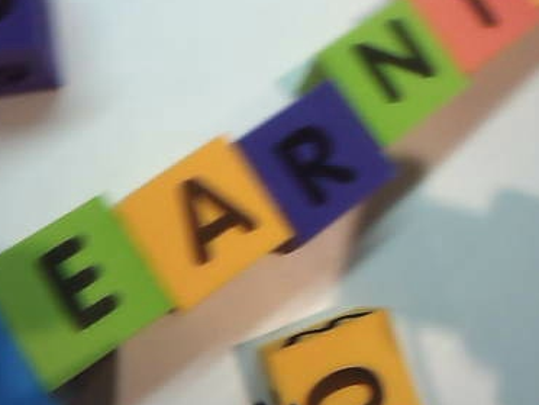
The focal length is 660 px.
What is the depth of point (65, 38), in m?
0.305
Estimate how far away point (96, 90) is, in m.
0.304
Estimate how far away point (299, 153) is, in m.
0.246
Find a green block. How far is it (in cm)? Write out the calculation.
Location: (73, 289)
Edges: (36, 233), (111, 350)
Span in pixels = √((111 - 36)² + (350 - 233)²) = 139 px
Actual span ≈ 4.9 cm
Depth = focal length · actual span / span in pixels = 660 · 4.9 / 139 = 23.3 cm
